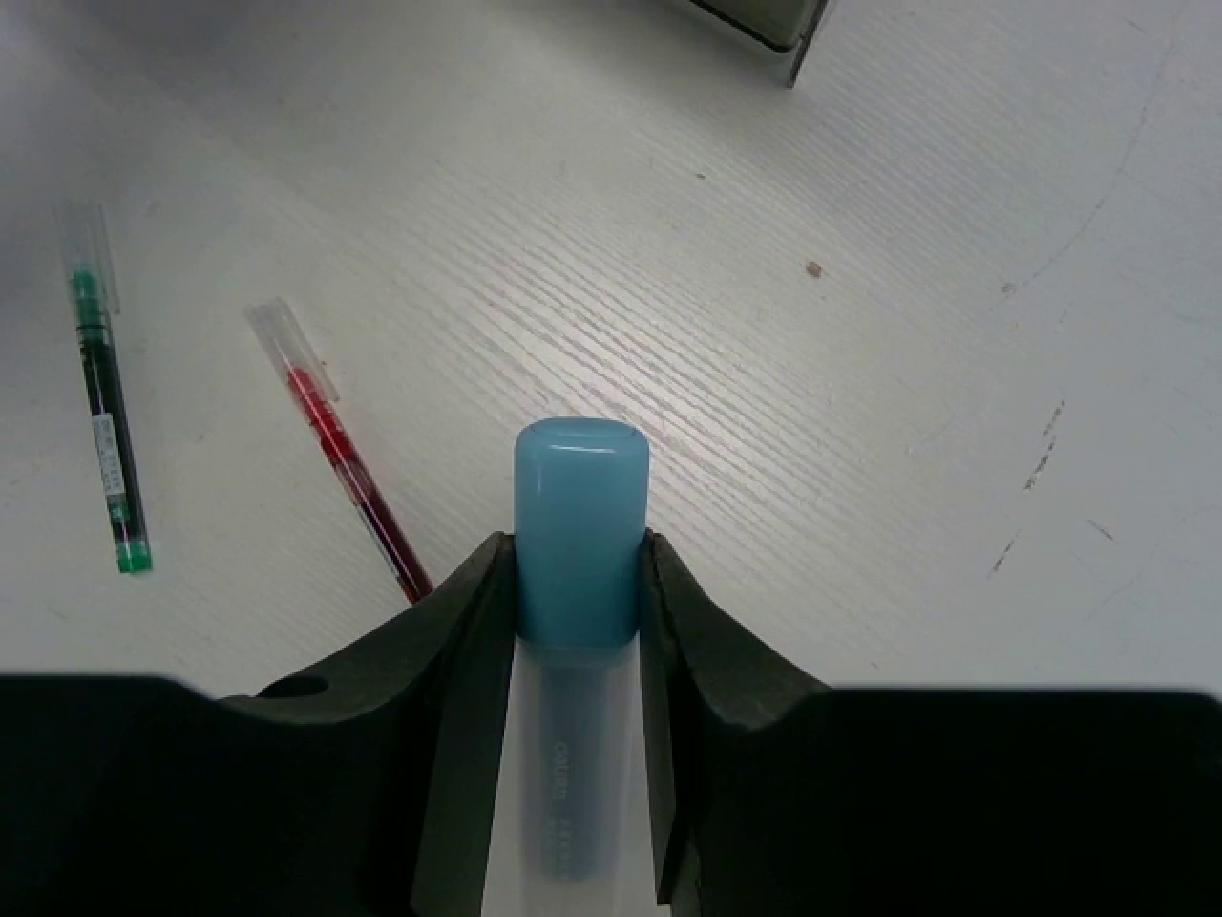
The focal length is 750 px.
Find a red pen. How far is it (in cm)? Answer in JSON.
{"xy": [273, 323], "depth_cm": 28.0}
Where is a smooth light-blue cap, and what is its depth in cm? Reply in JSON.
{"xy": [579, 467], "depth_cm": 12.9}
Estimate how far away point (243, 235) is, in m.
0.282
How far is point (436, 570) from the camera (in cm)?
27.5
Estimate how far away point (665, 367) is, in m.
0.279
